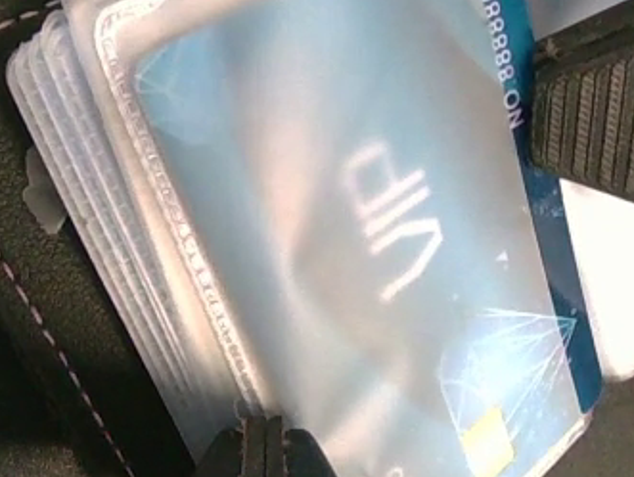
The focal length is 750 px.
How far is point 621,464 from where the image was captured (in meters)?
0.162

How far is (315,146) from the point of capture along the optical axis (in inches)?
3.56

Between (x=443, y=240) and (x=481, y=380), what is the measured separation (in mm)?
24

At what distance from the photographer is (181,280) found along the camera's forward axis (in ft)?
0.270

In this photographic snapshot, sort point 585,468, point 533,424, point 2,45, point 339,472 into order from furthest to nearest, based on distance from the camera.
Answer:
point 585,468 > point 533,424 > point 339,472 > point 2,45

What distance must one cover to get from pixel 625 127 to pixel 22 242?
0.081 meters

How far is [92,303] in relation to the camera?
3.45 inches

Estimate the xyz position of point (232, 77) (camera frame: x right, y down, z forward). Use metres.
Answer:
(-0.009, -0.018, 0.082)

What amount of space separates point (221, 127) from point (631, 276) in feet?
0.281

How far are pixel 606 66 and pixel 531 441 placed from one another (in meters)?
0.060

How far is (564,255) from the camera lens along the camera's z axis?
12.5 cm

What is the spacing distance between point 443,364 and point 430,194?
0.97 inches

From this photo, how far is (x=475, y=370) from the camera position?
11.4 centimetres

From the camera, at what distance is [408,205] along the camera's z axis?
0.102m

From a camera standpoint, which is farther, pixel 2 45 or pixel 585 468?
pixel 585 468

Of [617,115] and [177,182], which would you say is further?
[617,115]

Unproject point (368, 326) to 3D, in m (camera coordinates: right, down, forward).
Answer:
(0.007, 0.011, 0.099)

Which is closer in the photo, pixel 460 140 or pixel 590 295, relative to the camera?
pixel 460 140

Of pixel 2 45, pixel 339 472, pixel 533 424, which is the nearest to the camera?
pixel 2 45

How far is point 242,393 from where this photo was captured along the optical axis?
0.089m

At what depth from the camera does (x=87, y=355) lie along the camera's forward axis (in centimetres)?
8.8

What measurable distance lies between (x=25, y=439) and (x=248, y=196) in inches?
1.52

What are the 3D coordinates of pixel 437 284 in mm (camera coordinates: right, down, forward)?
(17, 6, 107)
